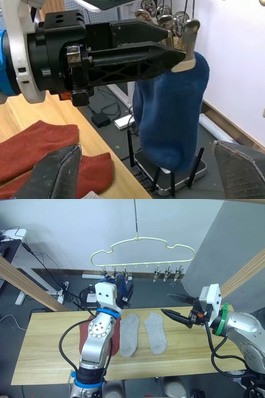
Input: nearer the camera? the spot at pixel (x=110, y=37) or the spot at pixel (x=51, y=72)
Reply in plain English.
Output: From the camera's viewpoint, the closer of the spot at pixel (x=110, y=37) and the spot at pixel (x=51, y=72) is the spot at pixel (x=51, y=72).
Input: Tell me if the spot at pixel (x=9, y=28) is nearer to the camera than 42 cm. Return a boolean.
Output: true
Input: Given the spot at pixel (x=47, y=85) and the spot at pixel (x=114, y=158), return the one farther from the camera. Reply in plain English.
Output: For the spot at pixel (x=47, y=85) versus the spot at pixel (x=114, y=158), the deeper object is the spot at pixel (x=114, y=158).
